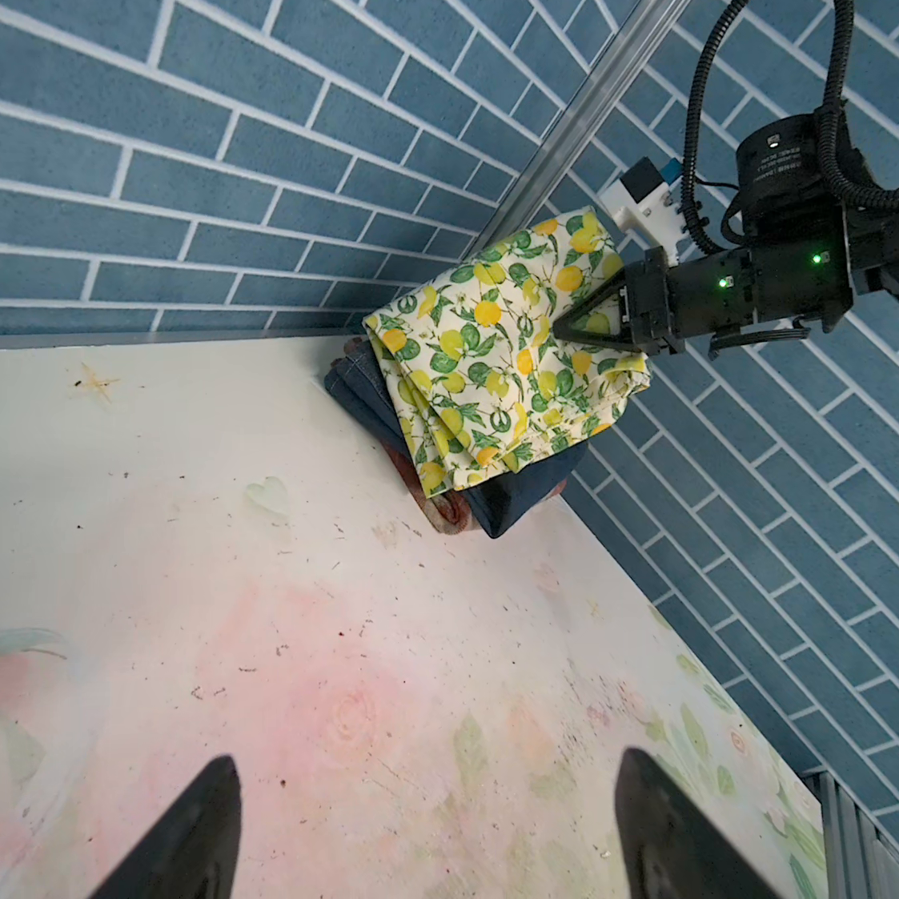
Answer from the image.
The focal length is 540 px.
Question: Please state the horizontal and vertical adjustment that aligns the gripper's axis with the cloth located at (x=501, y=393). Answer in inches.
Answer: right by 2.8 in and down by 2.9 in

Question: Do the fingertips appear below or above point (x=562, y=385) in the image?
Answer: below

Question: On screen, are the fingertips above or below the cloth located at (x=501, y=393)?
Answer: below

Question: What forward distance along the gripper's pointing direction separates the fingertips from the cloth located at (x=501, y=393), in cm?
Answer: 38.4 cm

